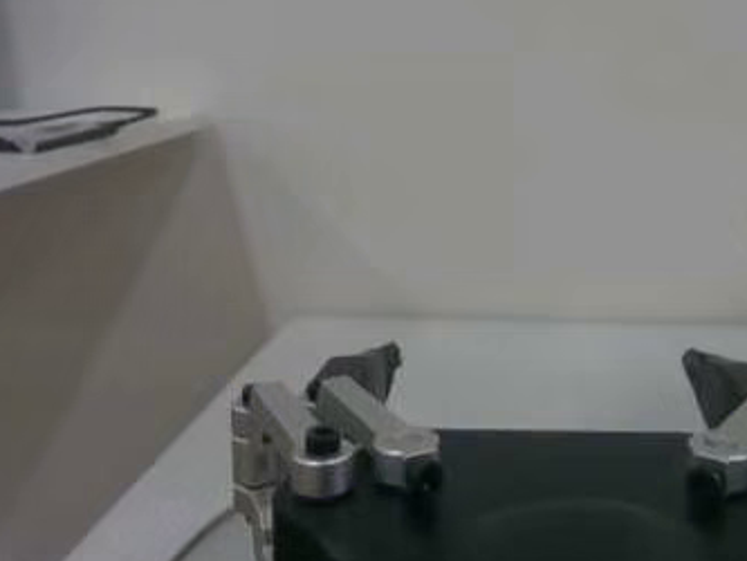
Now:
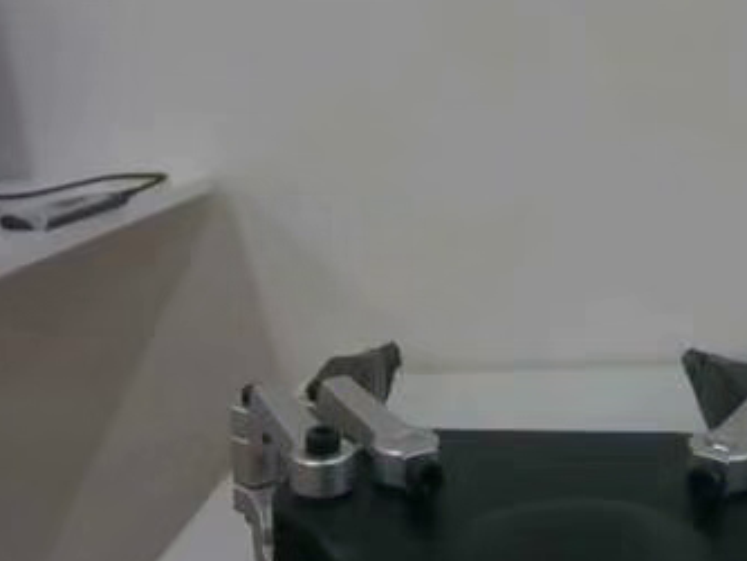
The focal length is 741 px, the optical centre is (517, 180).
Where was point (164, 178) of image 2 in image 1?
[154, 112]
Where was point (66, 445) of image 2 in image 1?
[48, 375]
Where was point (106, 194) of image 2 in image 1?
[95, 123]
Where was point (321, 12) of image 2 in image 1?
out of view
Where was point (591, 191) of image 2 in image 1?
[579, 149]
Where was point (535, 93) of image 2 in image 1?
[529, 47]
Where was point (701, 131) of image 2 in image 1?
[691, 94]
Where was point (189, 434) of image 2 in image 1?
[171, 370]
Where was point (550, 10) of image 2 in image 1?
out of view
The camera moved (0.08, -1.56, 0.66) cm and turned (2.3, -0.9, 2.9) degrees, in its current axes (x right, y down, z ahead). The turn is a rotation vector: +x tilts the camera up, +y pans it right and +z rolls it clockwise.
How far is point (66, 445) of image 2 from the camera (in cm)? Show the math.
In image 1: (48, 375)
Lens distortion: small
Corrected for the turn = (48, 375) rotated by (-2.3, 0.9, -2.9) degrees = (70, 428)
Shift in y = 428 − 445 = -17 px
Pixels from centre = 428 − 180 = 248 px
Depth = (focal length × move down − pixels from centre × move ahead) ÷ shift = (741 × (-1.56) − 248 × 0.66) ÷ (-17) = (-1155.96 − 163.68) ÷ (-17) = -1319.64 ÷ (-17) = 77.6 cm
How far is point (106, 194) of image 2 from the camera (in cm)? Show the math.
In image 1: (95, 123)
Lens distortion: small
Corrected for the turn = (95, 123) rotated by (-2.3, 0.9, -2.9) degrees = (109, 174)
Shift in y = 174 − 194 = -20 px
Pixels from centre = 174 − 180 = -6 px
Depth = (focal length × move down − pixels from centre × move ahead) ÷ shift = (741 × (-1.56) − (-6) × 0.66) ÷ (-20) = (-1155.96 − (-3.96)) ÷ (-20) = -1152 ÷ (-20) = 57.6 cm
